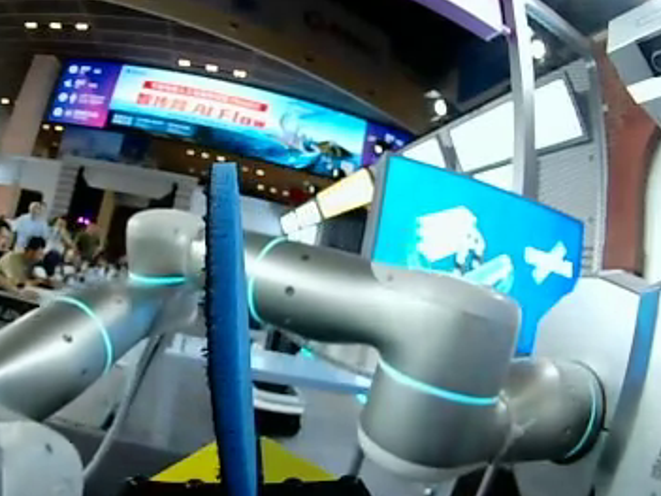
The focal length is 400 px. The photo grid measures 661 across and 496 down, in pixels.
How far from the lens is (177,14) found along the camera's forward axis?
3.94m

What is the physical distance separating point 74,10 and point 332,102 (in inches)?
166.30

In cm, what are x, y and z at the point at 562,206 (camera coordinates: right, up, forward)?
(180.3, 35.1, 269.3)

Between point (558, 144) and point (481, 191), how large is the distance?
5.655 ft

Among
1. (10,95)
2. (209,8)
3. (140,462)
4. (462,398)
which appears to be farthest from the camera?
(10,95)

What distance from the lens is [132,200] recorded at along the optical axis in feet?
19.16

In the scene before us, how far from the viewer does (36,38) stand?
4491 mm

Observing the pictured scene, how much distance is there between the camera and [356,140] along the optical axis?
6.43m

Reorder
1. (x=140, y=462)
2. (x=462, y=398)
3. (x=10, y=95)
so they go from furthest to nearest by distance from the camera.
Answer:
(x=10, y=95) → (x=140, y=462) → (x=462, y=398)

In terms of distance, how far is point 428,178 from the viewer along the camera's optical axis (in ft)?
5.18

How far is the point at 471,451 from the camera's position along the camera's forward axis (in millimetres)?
307

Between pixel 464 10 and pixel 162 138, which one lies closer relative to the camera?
pixel 464 10

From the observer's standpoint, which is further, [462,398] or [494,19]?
[494,19]

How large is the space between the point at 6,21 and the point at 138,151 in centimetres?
330.0

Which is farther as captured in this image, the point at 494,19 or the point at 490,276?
the point at 494,19

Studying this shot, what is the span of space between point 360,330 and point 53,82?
7.06 metres

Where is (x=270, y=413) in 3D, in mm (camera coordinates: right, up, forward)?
(-458, -1348, 3025)

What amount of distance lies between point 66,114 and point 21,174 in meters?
1.25

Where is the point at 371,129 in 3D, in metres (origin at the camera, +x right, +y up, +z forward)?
(0.743, 1.973, 6.468)

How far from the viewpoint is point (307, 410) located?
3805 millimetres

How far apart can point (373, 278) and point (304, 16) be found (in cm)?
527.3

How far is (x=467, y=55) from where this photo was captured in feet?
14.58

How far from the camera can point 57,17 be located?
4.15m
